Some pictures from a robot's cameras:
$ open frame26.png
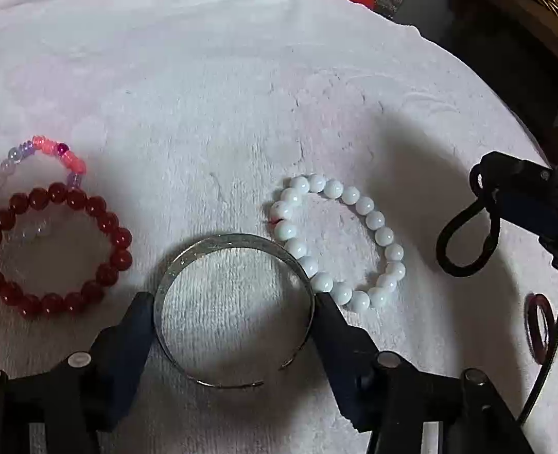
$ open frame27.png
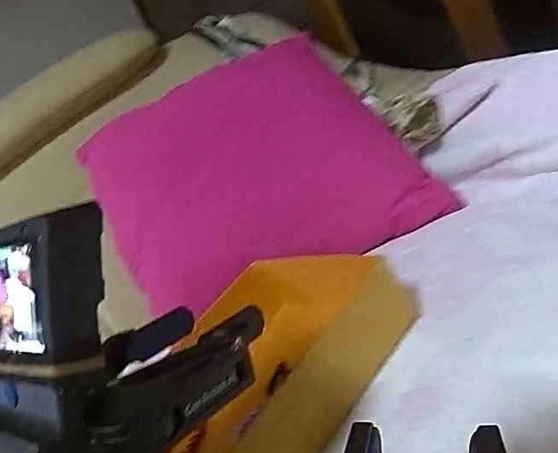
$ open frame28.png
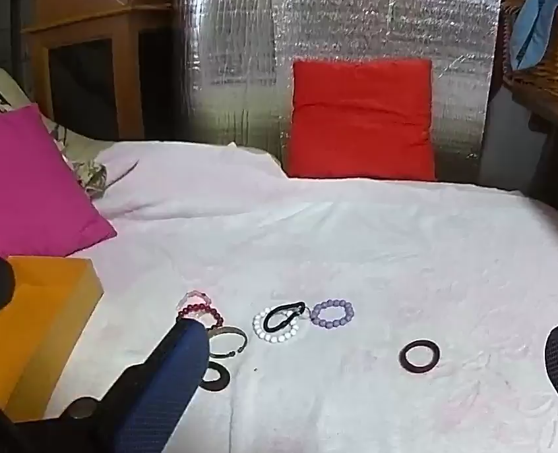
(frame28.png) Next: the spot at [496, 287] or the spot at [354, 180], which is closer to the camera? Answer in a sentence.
The nearer one is the spot at [496, 287].
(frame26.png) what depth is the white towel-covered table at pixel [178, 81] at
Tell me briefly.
Approximately 17.1 centimeters.
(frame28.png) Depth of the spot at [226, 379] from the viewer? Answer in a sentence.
I'd say 44.4 centimeters.
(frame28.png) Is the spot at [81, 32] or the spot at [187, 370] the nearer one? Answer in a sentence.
The spot at [187, 370] is closer.
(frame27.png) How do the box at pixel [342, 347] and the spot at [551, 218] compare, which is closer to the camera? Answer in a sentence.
The box at pixel [342, 347] is closest.
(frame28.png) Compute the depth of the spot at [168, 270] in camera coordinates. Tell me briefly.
65.0 centimeters or so.
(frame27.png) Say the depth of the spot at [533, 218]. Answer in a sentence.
I'd say 44.5 centimeters.
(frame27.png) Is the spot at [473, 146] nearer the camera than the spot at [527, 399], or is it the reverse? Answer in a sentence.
That's the spot at [527, 399].
